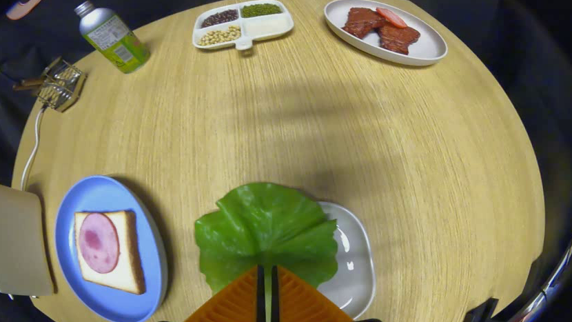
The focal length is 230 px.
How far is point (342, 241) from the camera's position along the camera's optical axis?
0.186 metres

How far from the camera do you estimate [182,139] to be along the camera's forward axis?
0.795 ft

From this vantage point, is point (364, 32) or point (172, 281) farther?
point (364, 32)

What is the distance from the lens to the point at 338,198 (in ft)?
0.674

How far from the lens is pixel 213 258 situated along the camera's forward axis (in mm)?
156

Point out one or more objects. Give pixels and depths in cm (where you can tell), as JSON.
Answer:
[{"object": "small wire rack", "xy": [57, 85]}, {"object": "green-labelled bottle", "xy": [114, 38], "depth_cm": 21.5}, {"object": "white oval plate", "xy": [426, 48], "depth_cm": 25.3}, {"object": "grey tray", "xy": [356, 266], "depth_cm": 17.7}, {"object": "blue plate", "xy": [103, 196], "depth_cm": 20.6}, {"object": "leafy greens", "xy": [265, 231], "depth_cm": 16.2}]

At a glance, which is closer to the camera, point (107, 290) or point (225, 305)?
point (225, 305)

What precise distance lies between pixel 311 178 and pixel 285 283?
0.120 metres

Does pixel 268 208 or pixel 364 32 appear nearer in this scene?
pixel 268 208

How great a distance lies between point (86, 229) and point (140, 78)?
27.6 centimetres

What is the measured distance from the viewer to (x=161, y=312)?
0.567 feet

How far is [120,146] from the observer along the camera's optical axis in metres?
0.250

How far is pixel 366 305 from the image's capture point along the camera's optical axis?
15.9 centimetres

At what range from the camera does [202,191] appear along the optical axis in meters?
0.220

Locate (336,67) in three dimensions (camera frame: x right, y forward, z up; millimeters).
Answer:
(64, 254, 132)

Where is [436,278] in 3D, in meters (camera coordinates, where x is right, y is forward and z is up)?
(0.161, 0.164, -0.133)

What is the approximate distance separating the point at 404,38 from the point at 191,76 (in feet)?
1.018

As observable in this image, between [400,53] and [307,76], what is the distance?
13.7cm
